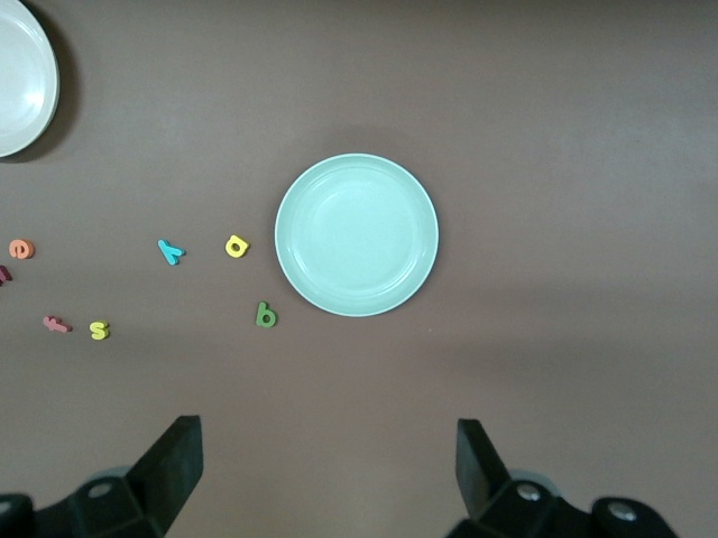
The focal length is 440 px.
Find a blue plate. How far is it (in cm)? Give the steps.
Location: (357, 226)
Opposite edges: (275, 234), (438, 234)
Apparent size = 438 - 275 = 163 px
Actual size ≈ 19.8 cm
Depth = focal length × actual size / apparent size = 440 × 19.8 / 163 = 53.4 cm
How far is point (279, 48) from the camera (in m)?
0.517
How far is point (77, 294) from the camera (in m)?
0.578
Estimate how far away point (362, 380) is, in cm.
58.6
